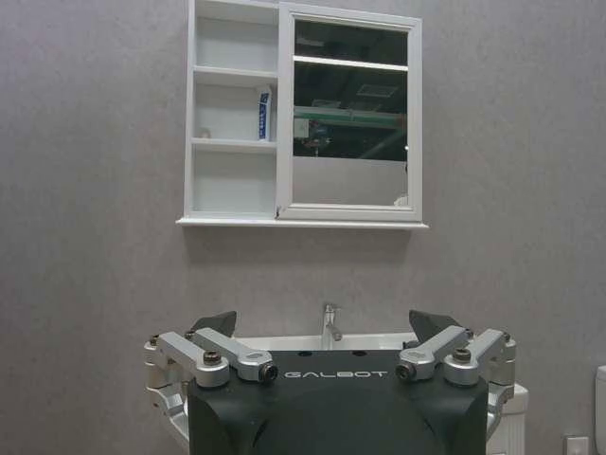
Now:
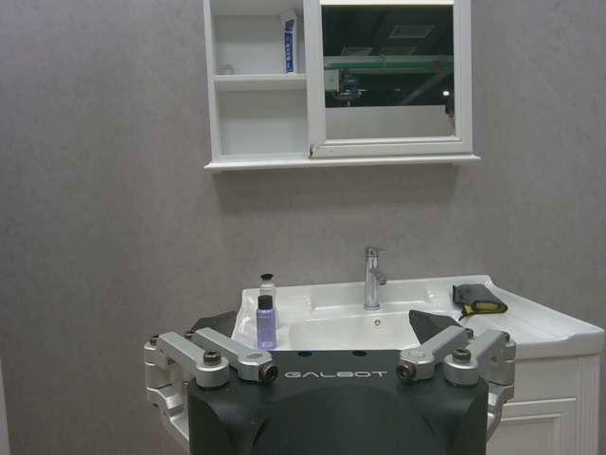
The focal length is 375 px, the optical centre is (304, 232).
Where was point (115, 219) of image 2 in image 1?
[81, 265]
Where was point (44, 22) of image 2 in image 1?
[32, 74]
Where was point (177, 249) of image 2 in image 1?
[141, 297]
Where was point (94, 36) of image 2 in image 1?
[79, 91]
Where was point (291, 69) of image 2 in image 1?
[263, 136]
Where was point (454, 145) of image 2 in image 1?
[406, 214]
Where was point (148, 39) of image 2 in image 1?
[131, 98]
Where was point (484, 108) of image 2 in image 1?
[433, 182]
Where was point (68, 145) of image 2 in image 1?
[41, 190]
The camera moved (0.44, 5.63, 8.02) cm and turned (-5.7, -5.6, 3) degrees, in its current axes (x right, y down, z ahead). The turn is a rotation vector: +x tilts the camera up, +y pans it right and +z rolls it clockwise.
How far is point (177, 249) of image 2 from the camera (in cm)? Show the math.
Same point in image 1: (141, 297)
Lens distortion: small
Without the rotation = (141, 297) rotated by (5.7, 5.6, -3) degrees = (187, 265)
Disparity in y = 265 - 249 = 16 px
Pixels from centre = 265 - 232 = 33 px
Depth = (focal length × move down - pixels from centre × move ahead) / disparity = (375 × 5.63 - 33 × 8.02) / 16 = (2111.25 - 264.66) / 16 = 1846.59 / 16 = 115.4 cm
